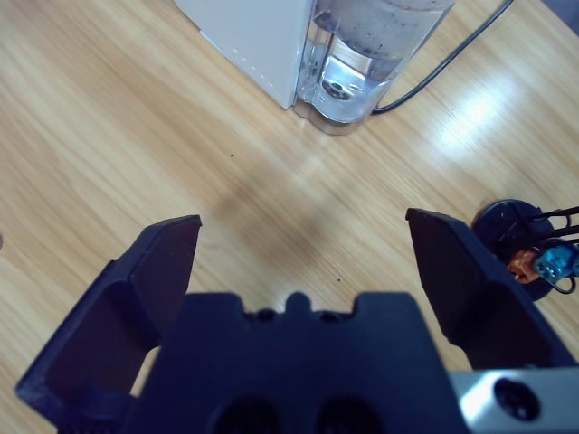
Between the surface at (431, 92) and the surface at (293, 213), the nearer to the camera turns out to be the surface at (293, 213).
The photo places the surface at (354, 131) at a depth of 29 centimeters.
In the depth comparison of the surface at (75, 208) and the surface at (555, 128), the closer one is the surface at (75, 208).
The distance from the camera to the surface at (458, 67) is 32 centimeters.
